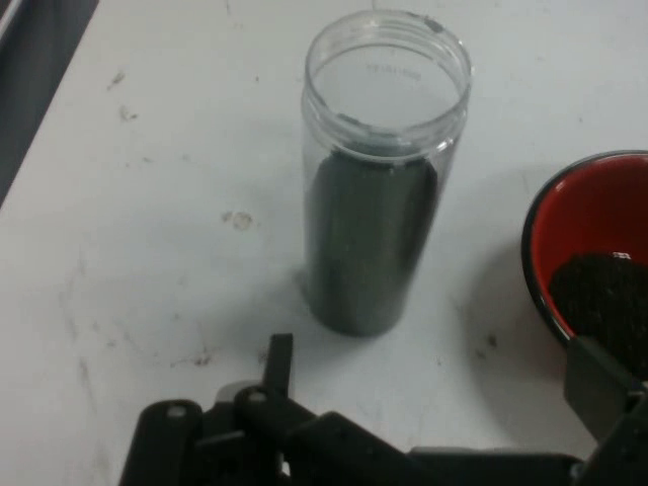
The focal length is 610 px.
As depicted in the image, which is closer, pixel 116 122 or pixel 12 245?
pixel 12 245

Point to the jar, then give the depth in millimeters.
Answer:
[376, 201], 241 millimeters

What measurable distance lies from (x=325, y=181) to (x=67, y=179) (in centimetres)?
24.4

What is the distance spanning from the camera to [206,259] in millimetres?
384

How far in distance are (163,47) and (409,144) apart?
0.329m

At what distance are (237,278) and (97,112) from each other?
0.568 ft

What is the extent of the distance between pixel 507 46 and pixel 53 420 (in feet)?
1.357

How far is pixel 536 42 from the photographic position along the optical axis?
19.29 inches

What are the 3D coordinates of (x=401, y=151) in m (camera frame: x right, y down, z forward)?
(0.027, -0.032, 0.216)

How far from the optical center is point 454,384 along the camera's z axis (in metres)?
0.345

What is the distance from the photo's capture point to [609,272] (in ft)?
1.210

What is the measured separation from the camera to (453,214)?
405mm

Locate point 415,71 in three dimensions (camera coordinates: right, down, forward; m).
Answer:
(0.033, -0.063, 0.224)

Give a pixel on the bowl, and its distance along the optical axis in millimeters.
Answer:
(597, 253), 376 millimeters

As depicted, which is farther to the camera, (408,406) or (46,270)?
(46,270)

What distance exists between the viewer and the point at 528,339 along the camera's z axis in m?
0.359

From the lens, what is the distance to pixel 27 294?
37.0 cm

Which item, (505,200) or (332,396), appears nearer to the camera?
(332,396)

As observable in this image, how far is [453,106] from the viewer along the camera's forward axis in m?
0.212
